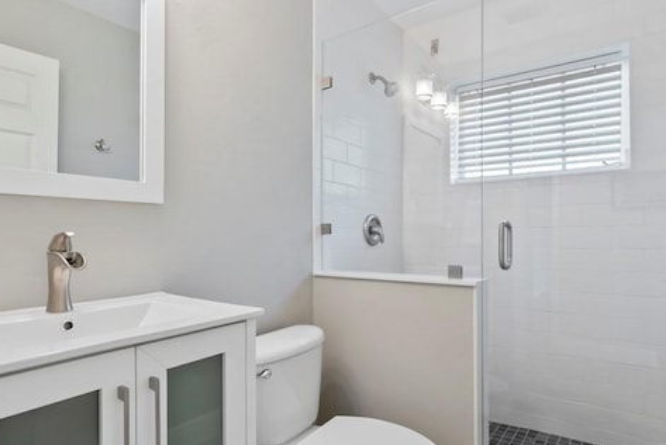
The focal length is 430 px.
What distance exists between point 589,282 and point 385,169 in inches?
46.7

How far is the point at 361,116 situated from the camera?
222 cm

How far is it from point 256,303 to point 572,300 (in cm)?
161

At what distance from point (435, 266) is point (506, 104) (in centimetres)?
100

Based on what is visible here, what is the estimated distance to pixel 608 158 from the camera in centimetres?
213

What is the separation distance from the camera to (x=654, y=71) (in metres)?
2.03

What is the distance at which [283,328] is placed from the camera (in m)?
1.84

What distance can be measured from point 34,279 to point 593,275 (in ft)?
7.68

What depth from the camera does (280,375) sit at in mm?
1513

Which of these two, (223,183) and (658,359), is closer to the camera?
(223,183)

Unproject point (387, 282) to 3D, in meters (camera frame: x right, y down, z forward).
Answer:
(0.24, 0.26, 1.84)

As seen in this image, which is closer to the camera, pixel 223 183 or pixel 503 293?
pixel 223 183

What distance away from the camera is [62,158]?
4.03 feet

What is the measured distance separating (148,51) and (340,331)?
1.36 meters

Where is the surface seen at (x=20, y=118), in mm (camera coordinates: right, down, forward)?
(-832, -275, 1160)

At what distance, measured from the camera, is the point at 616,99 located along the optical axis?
2138mm

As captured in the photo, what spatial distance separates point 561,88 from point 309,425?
6.83 ft

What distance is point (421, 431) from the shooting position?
67.5 inches

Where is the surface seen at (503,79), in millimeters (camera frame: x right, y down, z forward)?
(878, -734, 2208)

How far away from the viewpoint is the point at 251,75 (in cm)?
179

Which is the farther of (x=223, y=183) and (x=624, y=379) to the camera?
(x=624, y=379)
